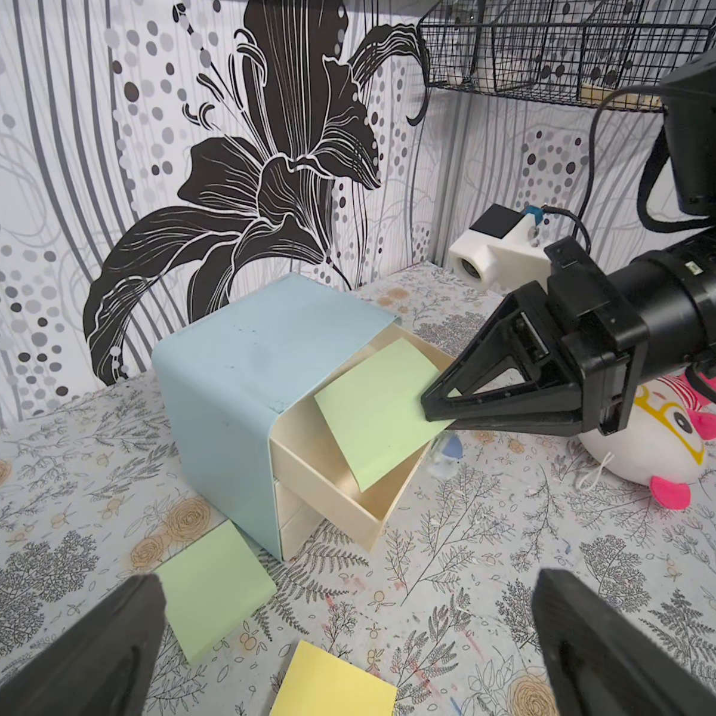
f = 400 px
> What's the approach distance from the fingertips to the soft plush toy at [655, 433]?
0.261 m
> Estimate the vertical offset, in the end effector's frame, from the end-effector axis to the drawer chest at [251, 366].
0.050 m down
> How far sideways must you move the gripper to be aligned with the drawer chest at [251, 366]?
0.067 m to the left
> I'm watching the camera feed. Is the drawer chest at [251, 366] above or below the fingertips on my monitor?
Above
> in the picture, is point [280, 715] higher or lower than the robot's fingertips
Lower
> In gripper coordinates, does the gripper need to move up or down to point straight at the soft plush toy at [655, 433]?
Down
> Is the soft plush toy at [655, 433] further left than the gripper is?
No
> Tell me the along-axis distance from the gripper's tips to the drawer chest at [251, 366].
0.200 m
